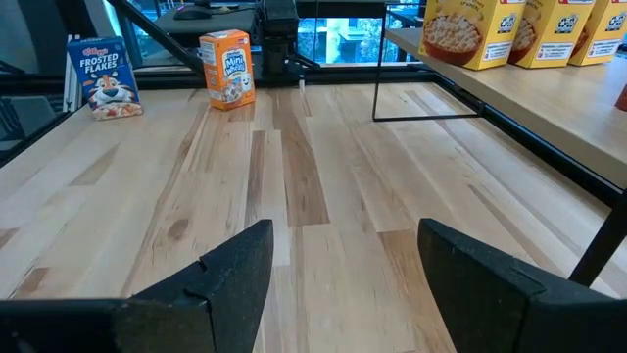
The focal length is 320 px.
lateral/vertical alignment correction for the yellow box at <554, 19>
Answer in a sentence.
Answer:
Go 18.6cm to the right and 8.6cm up.
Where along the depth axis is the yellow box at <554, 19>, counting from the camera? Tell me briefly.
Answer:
26.3cm or so.
